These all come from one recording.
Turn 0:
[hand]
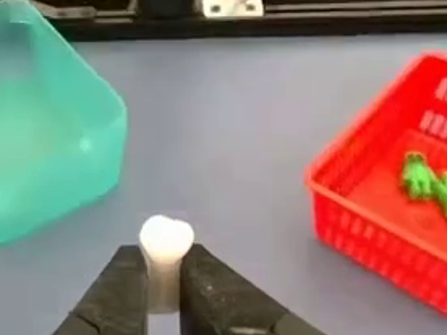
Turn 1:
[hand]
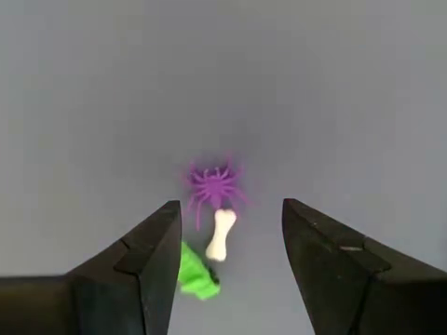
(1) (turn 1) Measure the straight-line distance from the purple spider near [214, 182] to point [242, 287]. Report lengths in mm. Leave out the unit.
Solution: 63
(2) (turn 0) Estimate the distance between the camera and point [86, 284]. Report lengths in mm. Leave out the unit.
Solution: 311
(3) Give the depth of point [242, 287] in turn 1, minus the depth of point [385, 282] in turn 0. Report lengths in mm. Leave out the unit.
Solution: -175
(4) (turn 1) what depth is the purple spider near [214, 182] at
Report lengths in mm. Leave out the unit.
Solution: 126
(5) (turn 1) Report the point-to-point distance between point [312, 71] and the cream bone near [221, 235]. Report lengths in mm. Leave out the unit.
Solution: 77
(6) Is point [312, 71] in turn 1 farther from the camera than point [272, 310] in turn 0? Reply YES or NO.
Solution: YES
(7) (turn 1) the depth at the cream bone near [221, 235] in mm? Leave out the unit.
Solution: 134
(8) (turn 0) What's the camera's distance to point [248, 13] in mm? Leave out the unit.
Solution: 482
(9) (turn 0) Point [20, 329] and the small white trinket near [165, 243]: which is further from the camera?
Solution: point [20, 329]
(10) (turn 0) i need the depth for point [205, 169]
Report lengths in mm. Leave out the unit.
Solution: 382
